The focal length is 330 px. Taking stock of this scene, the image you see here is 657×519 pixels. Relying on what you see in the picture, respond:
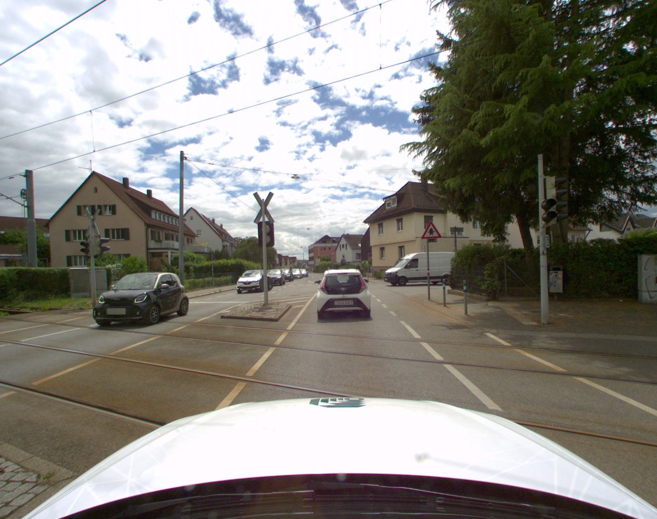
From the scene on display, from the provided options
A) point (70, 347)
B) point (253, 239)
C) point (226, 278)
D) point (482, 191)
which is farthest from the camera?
point (253, 239)

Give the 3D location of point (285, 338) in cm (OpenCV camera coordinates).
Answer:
(-96, 176, 751)

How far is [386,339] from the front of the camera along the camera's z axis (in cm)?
707

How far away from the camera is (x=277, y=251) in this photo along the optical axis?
56971 millimetres

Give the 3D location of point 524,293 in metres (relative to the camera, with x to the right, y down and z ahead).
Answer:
(6.70, 1.16, 11.27)

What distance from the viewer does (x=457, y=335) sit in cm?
718

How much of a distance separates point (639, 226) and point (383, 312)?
60186 mm

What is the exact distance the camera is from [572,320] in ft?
26.5

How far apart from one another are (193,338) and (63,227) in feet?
131

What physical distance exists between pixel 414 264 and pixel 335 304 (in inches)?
698

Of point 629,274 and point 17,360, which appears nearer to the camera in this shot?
point 17,360

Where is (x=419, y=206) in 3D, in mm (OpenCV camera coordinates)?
(9076, -5123, 33337)

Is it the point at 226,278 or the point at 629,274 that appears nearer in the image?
the point at 629,274

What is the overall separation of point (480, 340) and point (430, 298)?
7.61 metres

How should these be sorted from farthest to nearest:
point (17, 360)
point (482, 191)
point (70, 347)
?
1. point (482, 191)
2. point (70, 347)
3. point (17, 360)

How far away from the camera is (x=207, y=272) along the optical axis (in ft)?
125

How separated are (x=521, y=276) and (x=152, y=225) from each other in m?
39.4

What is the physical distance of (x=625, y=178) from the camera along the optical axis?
1050 centimetres

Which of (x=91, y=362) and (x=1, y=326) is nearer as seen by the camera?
(x=91, y=362)

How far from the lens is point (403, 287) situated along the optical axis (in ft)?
76.9

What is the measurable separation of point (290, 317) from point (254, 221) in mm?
4636

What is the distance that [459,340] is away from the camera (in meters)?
6.78

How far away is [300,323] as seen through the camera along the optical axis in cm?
943
